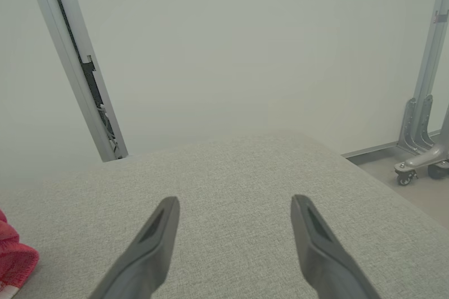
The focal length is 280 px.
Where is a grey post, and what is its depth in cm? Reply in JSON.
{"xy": [73, 68], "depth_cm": 62.4}
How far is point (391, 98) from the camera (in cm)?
90.3
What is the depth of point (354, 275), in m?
0.070
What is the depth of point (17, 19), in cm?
54.7
